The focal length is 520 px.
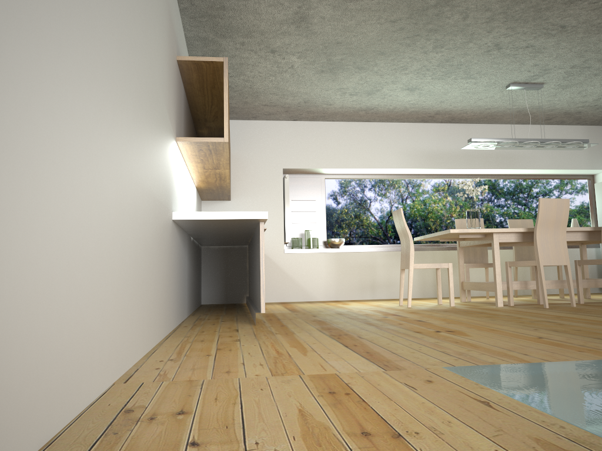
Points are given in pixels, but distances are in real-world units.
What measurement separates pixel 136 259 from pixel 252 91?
4.04 meters

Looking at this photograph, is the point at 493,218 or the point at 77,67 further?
the point at 493,218

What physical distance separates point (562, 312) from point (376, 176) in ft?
12.4

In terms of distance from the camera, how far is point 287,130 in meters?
7.12

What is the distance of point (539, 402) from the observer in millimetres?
1407

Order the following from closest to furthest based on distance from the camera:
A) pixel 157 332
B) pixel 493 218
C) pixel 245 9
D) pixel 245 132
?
pixel 157 332
pixel 245 9
pixel 245 132
pixel 493 218

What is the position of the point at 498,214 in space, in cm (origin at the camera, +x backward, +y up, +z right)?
(-782, -6, 297)

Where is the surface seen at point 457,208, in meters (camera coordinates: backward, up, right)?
(-7.75, 0.02, 2.32)

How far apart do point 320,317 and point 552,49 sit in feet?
11.1

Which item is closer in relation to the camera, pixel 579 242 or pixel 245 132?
pixel 579 242

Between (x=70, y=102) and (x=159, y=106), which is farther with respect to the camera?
(x=159, y=106)

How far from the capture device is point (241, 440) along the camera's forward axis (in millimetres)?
1144

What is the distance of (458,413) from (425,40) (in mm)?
4073

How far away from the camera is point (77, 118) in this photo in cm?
140

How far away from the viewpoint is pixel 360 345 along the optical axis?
103 inches

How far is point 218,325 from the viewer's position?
3.80 m

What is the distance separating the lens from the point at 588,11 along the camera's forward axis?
14.0 ft

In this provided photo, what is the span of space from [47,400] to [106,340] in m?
0.54

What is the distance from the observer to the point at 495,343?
2.55 m

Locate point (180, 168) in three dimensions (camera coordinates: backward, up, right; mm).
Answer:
(-4151, 327, -958)

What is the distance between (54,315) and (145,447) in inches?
14.6

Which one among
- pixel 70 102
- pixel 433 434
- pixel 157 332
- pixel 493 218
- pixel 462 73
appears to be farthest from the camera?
pixel 493 218

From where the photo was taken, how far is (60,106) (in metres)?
1.26
